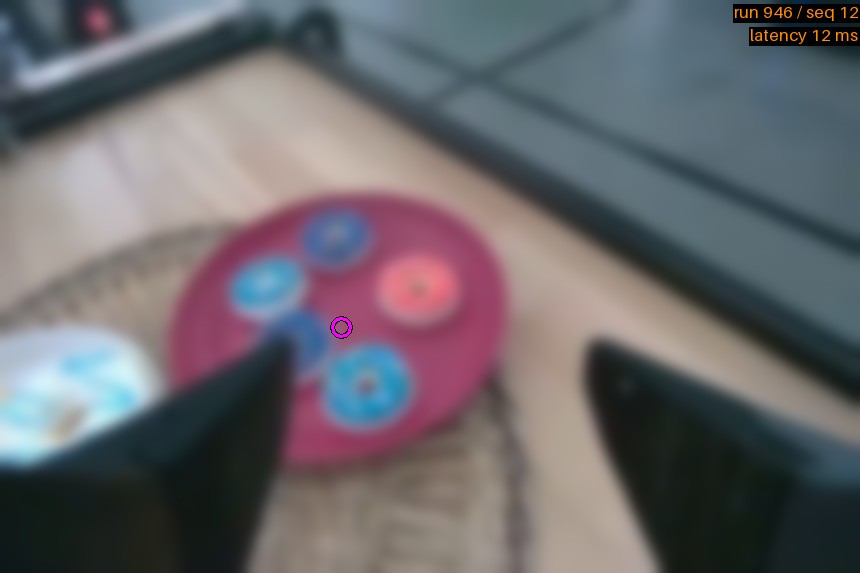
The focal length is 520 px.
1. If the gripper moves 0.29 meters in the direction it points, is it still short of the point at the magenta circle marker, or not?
No
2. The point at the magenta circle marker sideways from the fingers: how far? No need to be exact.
Left by 0.05 meters
